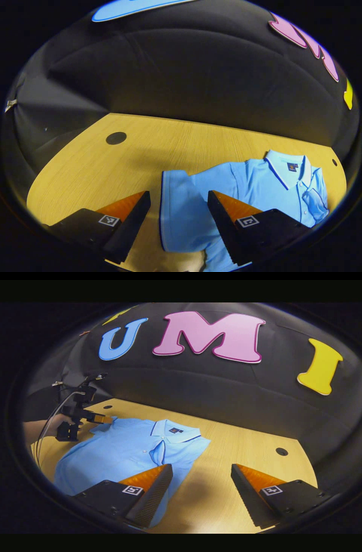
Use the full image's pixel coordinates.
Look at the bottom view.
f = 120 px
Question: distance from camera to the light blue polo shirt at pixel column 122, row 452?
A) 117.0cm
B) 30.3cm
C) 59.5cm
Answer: B)

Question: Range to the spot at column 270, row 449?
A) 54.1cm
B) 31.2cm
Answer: B)

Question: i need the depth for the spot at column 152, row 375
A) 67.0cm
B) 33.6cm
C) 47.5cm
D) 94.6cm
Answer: C)

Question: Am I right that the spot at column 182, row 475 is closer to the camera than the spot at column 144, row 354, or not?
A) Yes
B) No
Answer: A)

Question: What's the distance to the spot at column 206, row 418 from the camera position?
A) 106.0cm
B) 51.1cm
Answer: B)

